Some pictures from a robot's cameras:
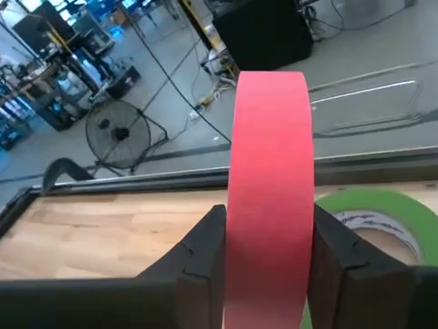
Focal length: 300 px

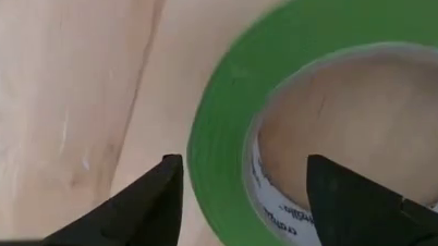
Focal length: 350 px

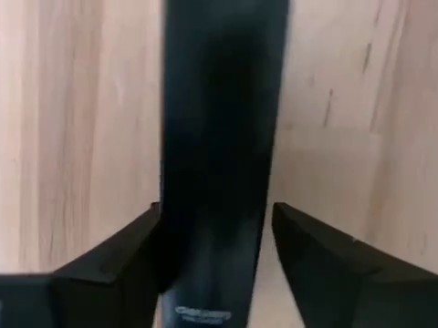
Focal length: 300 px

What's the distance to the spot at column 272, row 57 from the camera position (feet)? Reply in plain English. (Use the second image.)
0.3 feet, roughly.
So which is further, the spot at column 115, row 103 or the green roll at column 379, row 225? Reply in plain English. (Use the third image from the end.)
I think the spot at column 115, row 103.
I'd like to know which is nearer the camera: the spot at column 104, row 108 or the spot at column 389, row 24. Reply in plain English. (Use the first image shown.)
The spot at column 389, row 24 is nearer the lens.
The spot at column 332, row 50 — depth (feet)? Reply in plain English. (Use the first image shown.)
The depth is 7.0 feet.
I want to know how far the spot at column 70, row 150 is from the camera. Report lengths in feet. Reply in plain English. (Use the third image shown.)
Estimated at 0.4 feet.
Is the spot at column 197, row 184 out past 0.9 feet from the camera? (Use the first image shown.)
Yes.
